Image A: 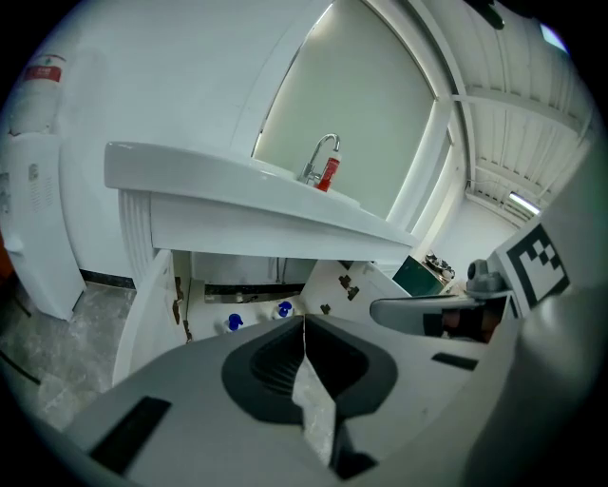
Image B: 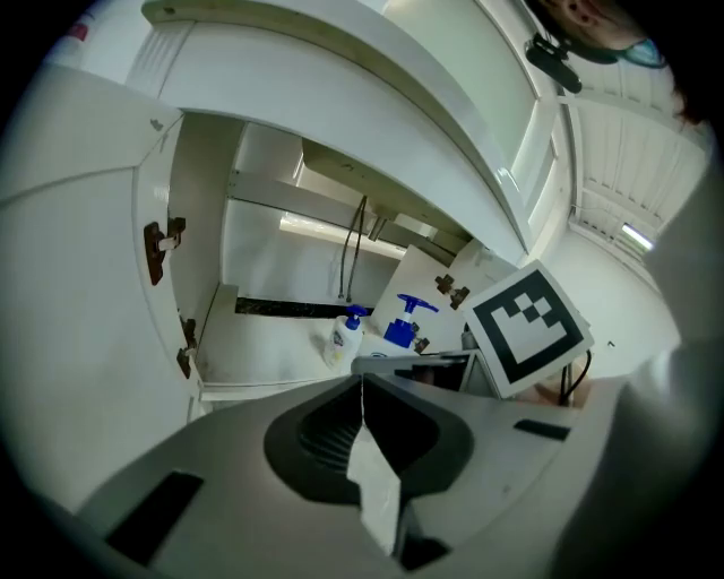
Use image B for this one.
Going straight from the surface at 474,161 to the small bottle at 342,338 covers 42 centimetres.
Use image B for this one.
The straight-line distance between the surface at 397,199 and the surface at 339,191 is 43 centimetres.
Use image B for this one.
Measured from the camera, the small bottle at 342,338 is 39 centimetres away.
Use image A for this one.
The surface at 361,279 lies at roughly 50 centimetres from the camera.
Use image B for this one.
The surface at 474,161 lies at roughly 19 centimetres from the camera.
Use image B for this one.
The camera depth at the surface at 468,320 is 10 centimetres.
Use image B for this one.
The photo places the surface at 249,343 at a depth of 39 centimetres.
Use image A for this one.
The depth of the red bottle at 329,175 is 66 centimetres.
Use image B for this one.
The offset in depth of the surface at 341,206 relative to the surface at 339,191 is -9 centimetres.
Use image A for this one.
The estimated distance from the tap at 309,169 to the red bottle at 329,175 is 11 centimetres.
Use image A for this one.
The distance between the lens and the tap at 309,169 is 62 centimetres.
